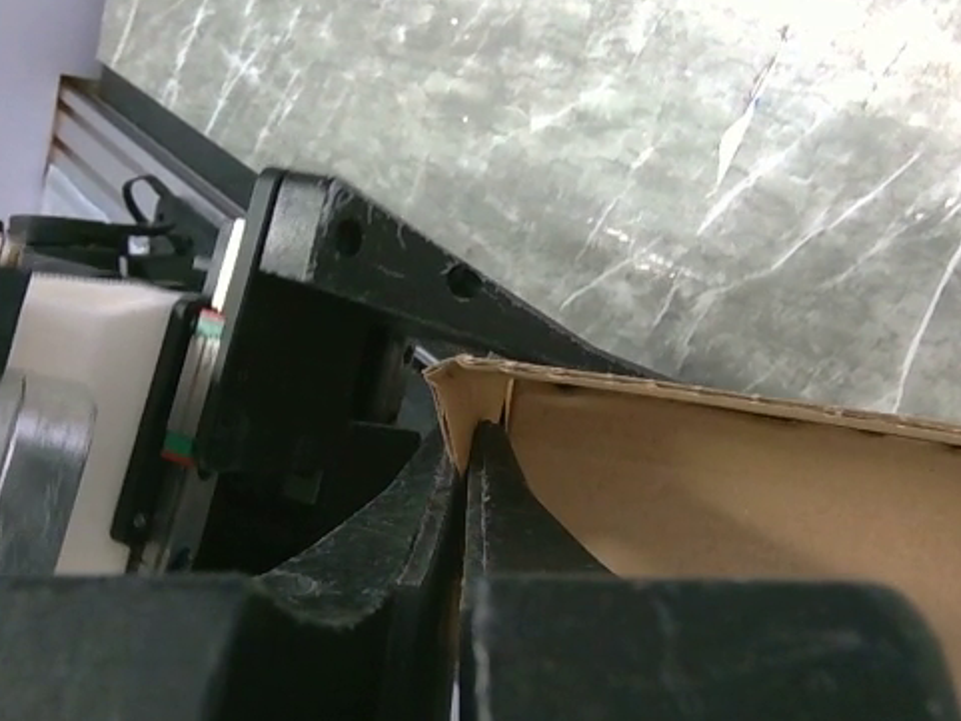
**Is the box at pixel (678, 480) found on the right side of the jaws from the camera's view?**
yes

